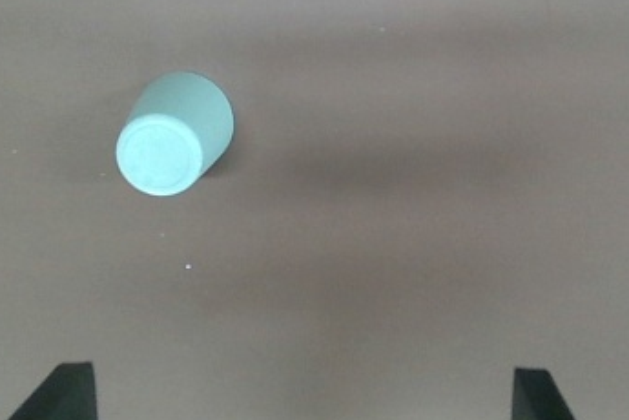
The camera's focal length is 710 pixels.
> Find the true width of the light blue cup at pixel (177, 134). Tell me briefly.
Looks like 6.3 centimetres.
